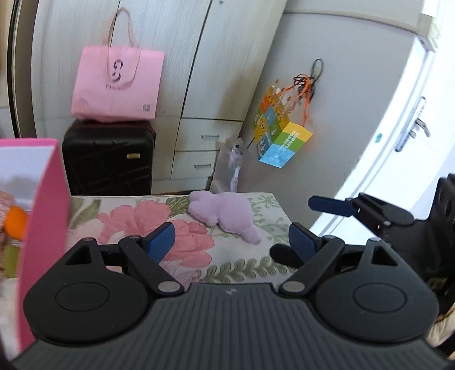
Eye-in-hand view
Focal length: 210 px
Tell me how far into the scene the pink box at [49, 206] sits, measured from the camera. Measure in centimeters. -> ~16.2 centimeters
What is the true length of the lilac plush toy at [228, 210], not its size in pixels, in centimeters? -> ~10.2 centimeters
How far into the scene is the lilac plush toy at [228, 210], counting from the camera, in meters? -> ~0.314 meters
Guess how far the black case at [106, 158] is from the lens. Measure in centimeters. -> ~64.7 centimeters
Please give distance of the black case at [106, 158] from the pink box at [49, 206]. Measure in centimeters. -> ~54.8 centimeters
